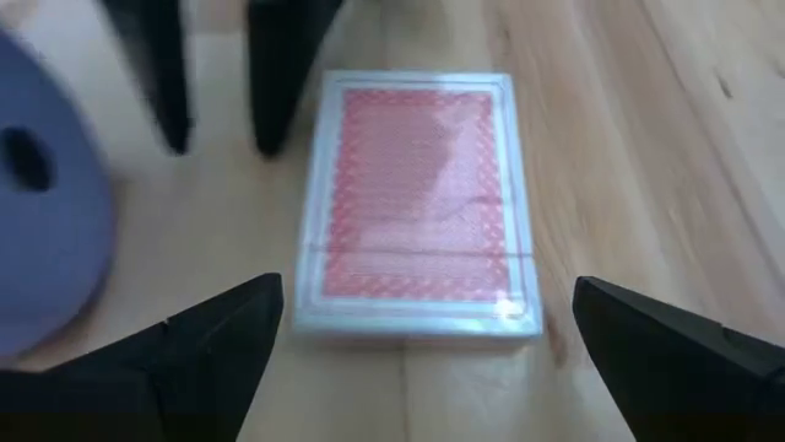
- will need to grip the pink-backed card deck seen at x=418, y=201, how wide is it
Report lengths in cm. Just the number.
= 6.8
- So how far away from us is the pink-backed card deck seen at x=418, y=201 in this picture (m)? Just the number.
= 0.122
